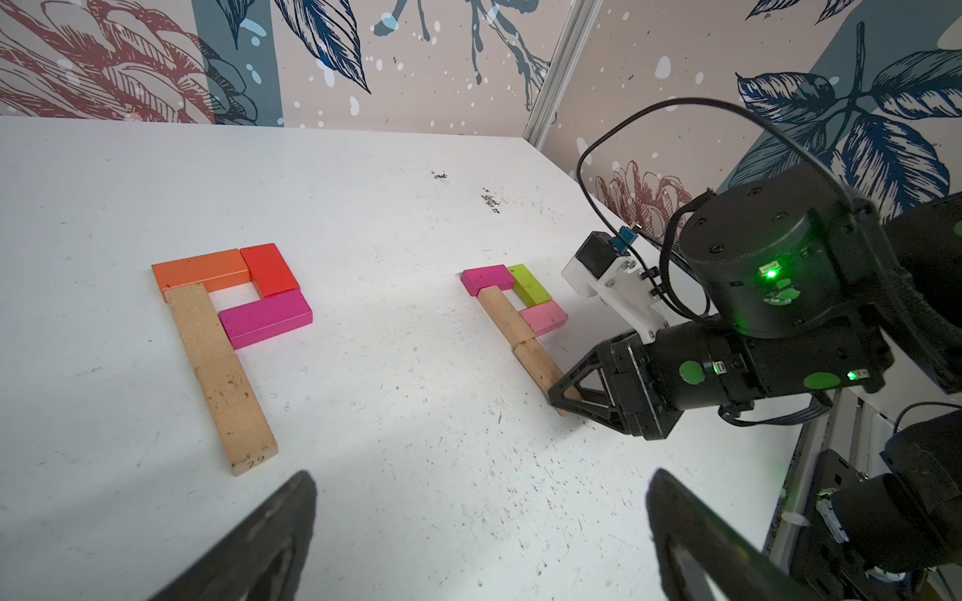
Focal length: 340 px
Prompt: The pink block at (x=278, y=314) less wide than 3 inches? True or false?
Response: True

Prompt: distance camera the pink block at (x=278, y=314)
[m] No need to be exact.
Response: 0.28

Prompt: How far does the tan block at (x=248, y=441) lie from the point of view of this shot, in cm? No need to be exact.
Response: 21

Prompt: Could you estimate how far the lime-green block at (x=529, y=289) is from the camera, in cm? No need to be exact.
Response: 41

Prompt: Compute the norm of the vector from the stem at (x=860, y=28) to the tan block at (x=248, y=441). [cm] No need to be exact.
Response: 77

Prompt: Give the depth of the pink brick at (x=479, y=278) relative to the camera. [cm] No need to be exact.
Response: 39

